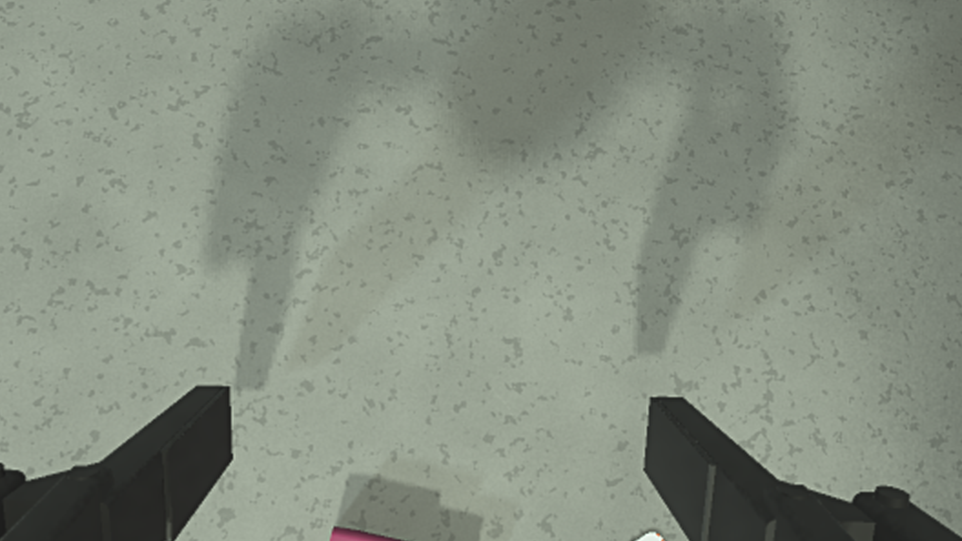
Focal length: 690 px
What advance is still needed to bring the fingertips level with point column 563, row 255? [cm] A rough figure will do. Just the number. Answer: 5
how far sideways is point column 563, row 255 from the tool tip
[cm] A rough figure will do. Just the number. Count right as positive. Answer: +4
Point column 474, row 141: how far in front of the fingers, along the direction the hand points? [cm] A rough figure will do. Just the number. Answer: 6
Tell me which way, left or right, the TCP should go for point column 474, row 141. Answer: right
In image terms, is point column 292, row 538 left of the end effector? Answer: Yep
